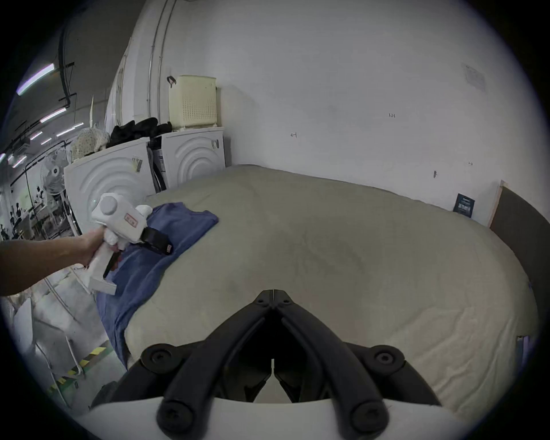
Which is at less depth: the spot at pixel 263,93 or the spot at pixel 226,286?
the spot at pixel 226,286
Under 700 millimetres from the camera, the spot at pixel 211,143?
no
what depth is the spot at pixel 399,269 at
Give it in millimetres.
around 295 millimetres
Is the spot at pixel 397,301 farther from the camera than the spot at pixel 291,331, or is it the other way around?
the spot at pixel 397,301
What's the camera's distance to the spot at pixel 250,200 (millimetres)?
around 624 millimetres
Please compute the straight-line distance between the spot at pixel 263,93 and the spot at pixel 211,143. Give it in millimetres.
around 566 millimetres
